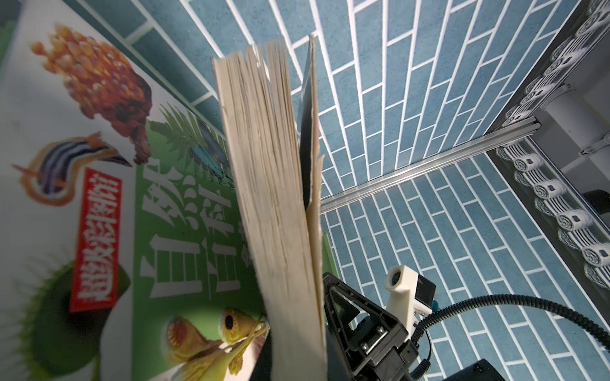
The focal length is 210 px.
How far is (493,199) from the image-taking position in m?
0.570

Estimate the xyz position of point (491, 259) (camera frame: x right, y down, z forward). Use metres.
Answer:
(0.488, 0.119, 0.534)

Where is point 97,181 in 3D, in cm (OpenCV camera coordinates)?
(-7.6, -1.0, 8.1)

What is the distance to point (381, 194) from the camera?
0.683 meters

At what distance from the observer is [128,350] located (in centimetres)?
7.4

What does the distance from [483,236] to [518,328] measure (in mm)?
199

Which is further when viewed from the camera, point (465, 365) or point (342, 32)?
point (465, 365)

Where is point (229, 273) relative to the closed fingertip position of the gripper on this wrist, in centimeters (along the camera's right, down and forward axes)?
(-4.3, -1.1, 4.5)

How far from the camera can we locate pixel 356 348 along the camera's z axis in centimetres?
19.0

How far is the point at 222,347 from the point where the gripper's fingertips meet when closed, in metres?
0.049

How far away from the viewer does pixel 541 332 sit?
1.533ft

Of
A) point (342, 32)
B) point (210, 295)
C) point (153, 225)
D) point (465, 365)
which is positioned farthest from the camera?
point (465, 365)

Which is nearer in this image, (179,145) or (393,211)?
(179,145)

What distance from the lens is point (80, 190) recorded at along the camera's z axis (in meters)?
0.075

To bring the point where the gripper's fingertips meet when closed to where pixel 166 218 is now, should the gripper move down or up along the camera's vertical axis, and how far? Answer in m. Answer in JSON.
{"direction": "up", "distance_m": 0.046}

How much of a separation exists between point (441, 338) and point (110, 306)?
0.675m

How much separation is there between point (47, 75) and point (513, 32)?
1.769 ft

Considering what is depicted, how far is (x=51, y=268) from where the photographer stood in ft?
0.205

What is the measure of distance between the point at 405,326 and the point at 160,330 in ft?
0.704

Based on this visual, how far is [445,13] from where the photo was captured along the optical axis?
286mm

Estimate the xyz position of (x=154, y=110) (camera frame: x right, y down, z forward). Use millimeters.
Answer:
(-79, -51, 118)

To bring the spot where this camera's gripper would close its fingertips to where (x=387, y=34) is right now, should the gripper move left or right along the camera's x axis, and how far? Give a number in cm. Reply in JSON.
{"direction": "right", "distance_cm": 12.5}

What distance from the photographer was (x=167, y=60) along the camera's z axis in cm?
25.6

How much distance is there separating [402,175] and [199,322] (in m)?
0.682

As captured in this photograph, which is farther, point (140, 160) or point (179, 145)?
point (179, 145)

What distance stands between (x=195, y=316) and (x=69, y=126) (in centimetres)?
8.9

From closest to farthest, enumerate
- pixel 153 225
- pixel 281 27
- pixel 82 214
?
1. pixel 82 214
2. pixel 153 225
3. pixel 281 27
